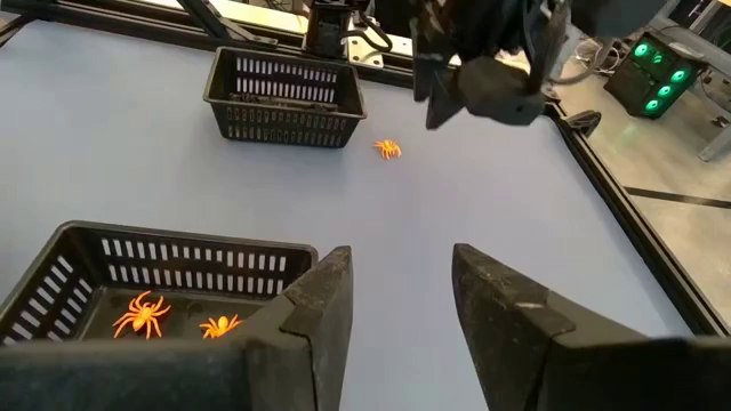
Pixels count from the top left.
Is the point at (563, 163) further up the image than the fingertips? yes
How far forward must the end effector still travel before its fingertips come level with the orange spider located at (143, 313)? 10.2 cm
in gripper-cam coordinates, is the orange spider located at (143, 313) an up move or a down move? down
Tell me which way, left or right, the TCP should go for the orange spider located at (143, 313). left
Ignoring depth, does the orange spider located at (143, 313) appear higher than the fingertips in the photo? no
